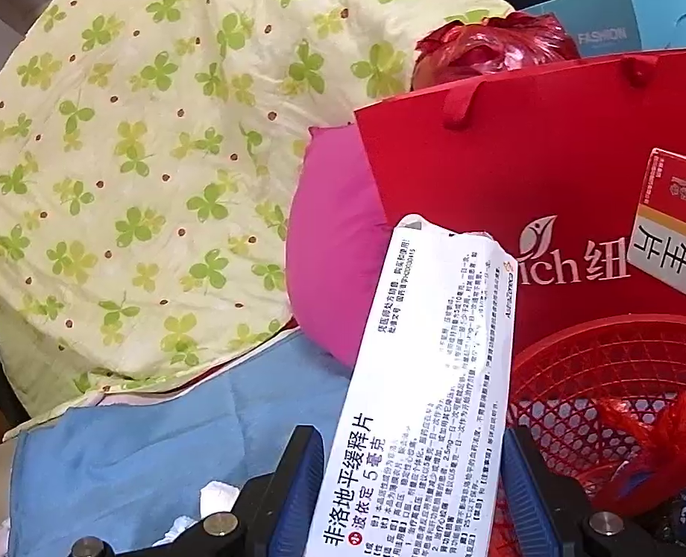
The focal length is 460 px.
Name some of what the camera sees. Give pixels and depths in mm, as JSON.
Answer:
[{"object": "pink cushion", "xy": [326, 262], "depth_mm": 620}, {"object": "flattened white medicine box", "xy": [423, 404], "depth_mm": 112}, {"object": "red paper gift bag", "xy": [565, 165], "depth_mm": 293}, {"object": "clover-print quilt", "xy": [169, 151], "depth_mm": 1053}, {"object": "knotted red plastic bag", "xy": [684, 442], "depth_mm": 228}, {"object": "blue cloth", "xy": [124, 479], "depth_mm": 620}]

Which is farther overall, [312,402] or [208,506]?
[312,402]

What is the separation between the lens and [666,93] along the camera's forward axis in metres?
0.242

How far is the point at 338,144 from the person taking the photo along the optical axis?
673mm

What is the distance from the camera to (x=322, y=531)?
96 mm

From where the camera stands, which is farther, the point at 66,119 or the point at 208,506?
the point at 66,119

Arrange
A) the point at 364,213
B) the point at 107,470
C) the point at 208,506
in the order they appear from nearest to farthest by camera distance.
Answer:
1. the point at 208,506
2. the point at 364,213
3. the point at 107,470

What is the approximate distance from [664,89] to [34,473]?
1019mm

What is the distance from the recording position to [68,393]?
104.6cm

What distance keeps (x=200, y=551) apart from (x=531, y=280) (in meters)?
0.341

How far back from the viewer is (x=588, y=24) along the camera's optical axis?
50.4cm

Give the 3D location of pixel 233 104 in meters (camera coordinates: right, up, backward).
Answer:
(-0.247, 0.381, -0.939)

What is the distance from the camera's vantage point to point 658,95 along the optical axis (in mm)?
245

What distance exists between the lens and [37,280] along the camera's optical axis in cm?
96.0

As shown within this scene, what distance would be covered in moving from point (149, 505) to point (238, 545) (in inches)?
22.80

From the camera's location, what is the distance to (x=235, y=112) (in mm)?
954

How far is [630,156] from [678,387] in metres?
0.179

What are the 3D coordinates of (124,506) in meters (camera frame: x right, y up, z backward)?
(-0.328, -0.315, -0.548)
